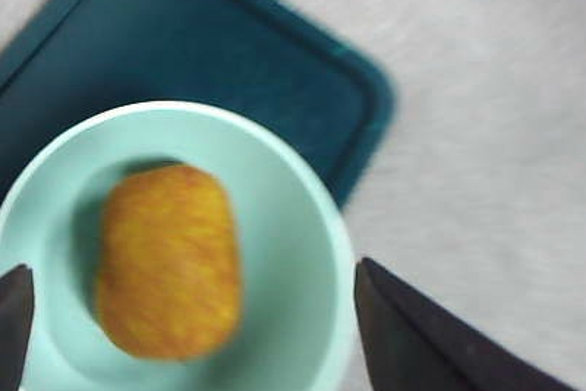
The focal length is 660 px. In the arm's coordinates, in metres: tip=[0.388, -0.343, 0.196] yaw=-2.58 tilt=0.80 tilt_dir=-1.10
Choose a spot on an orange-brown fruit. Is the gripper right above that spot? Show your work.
Orange-brown fruit: pixel (167, 262)
Spot straight below the gripper: (169, 352)
Offset right in the picture ≈ -0.001 m
Offset up in the picture ≈ 0.028 m
Picture right, in the arm's axes = (cos(yaw), sin(yaw)) = (cos(-2.58), sin(-2.58)) = (-0.846, -0.533)
Picture up, in the arm's axes = (-sin(yaw), cos(yaw)) = (0.533, -0.846)
Move = offset right * picture right + offset up * picture up = -0.001 * (-0.846, -0.533) + 0.028 * (0.533, -0.846) = (0.016, -0.023) m
Target = tip + move = (0.388, -0.343) + (0.016, -0.023) = (0.404, -0.366) m
Length of the move = sqrt(0.016^2 + (-0.023)^2) = 0.028 m
Lined up (within 0.02 m)? 0.028 >= 0.02, so no
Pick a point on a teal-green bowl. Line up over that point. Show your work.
Teal-green bowl: pixel (298, 353)
Spot straight below the gripper: (169, 352)
Offset right in the picture ≈ 0.044 m
Offset up in the picture ≈ -0.001 m
Picture right, in the arm's axes = (cos(yaw), sin(yaw)) = (cos(-2.58), sin(-2.58)) = (-0.846, -0.533)
Picture up, in the arm's axes = (-sin(yaw), cos(yaw)) = (0.533, -0.846)
Move = offset right * picture right + offset up * picture up = 0.044 * (-0.846, -0.533) + (-0.001) * (0.533, -0.846) = (-0.038, -0.023) m
Target = tip + move = (0.388, -0.343) + (-0.038, -0.023) = (0.350, -0.366) m
Length of the move = sqrt((-0.038)^2 + (-0.023)^2) = 0.044 m
Lined up before the move (within 0.02 m)? 0.044 >= 0.02, so no
